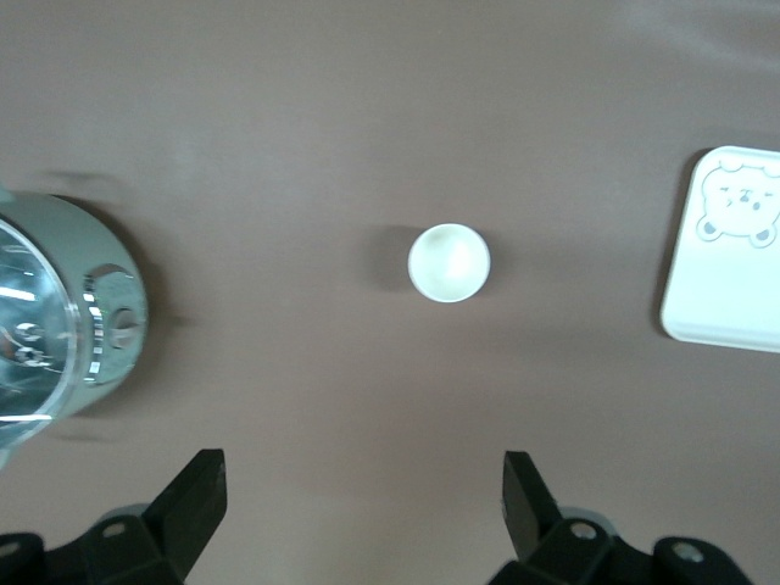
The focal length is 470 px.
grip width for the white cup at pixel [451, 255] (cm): 8
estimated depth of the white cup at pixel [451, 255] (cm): 46
